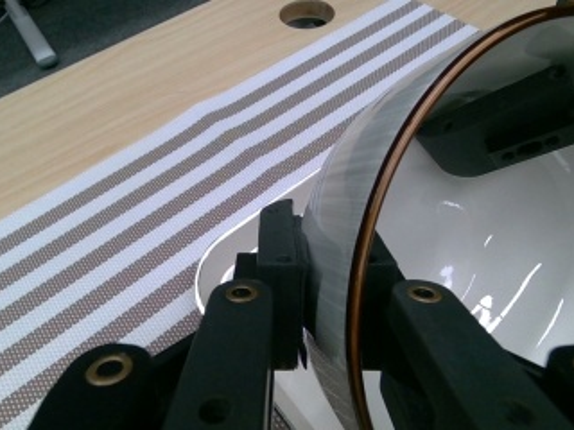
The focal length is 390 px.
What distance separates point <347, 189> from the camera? Point <347, 189> is at a depth of 3.0 in.
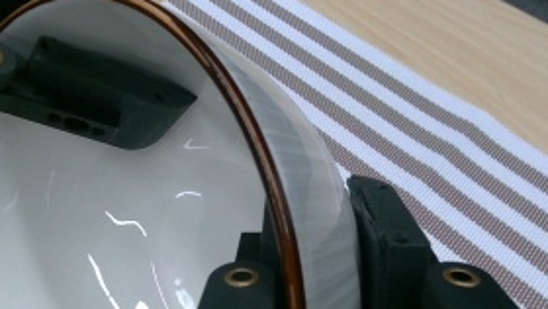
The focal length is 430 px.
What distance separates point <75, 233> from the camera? Point <75, 233> is at a depth of 6.1 in.
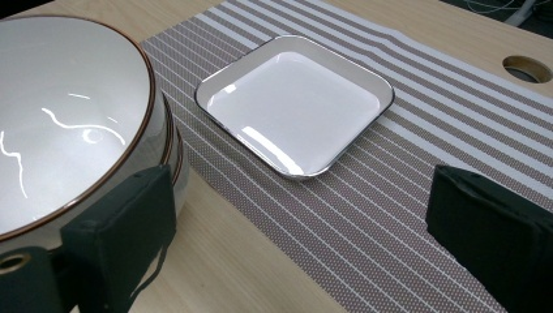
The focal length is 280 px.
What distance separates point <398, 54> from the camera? Point <398, 54> is at a depth of 13.2 in.
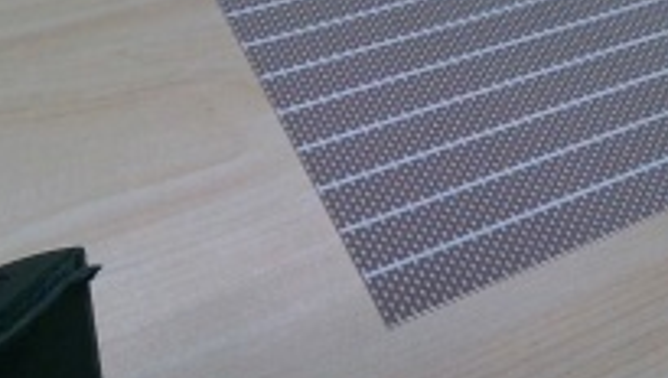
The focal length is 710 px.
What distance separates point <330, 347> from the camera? Point <330, 347> is at a depth of 5.8 in.
